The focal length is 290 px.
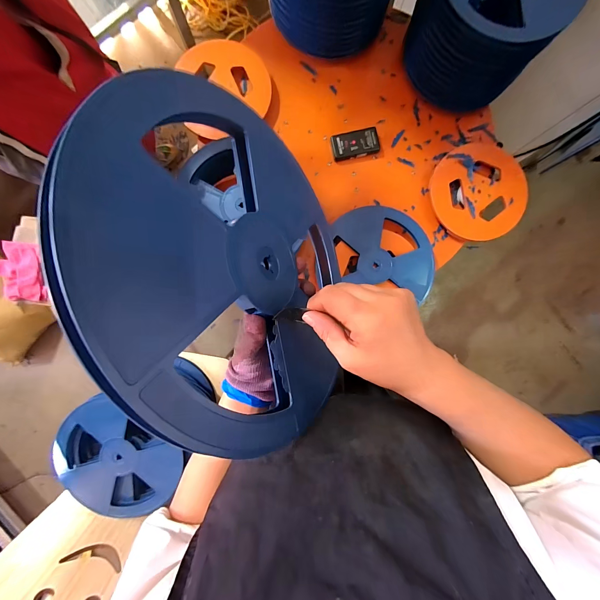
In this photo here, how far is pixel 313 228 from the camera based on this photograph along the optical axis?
39.0 cm

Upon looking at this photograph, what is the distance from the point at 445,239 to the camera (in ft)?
2.726

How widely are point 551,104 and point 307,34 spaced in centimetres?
81.2

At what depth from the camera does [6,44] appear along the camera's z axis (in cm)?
41.7

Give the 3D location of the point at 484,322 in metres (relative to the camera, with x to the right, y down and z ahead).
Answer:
(0.830, 0.103, 1.284)

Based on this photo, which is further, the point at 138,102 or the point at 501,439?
the point at 501,439

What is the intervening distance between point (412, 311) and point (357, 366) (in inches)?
2.62

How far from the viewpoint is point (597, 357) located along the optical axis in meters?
1.252

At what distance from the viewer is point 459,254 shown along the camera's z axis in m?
1.286

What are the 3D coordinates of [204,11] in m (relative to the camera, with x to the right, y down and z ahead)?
(-0.406, -1.227, 1.215)

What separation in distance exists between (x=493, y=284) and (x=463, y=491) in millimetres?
1340

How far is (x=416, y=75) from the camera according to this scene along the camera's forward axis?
0.777 m

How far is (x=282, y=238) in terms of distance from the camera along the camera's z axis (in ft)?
0.997

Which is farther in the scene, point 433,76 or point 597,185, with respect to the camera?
point 597,185

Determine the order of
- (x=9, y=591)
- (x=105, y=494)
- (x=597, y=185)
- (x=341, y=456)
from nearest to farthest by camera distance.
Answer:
1. (x=341, y=456)
2. (x=9, y=591)
3. (x=105, y=494)
4. (x=597, y=185)

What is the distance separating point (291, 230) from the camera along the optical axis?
1.061ft

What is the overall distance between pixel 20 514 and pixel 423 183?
2.031 meters

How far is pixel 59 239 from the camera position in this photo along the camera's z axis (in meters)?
0.140

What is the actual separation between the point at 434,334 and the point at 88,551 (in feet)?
4.370

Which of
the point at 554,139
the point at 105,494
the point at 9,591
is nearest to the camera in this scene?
the point at 9,591

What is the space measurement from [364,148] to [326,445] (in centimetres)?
79.0

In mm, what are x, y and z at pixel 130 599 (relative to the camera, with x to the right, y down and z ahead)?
(-133, 235, 224)

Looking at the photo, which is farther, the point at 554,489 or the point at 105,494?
the point at 105,494
